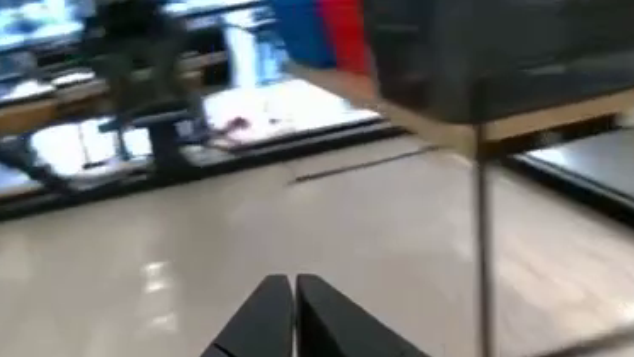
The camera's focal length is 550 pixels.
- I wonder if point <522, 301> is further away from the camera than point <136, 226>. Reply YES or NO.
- NO.
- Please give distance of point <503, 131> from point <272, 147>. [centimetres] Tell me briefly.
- They're about 51.1 cm apart.
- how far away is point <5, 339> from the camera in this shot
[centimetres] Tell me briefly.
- Roughly 43.3 cm.
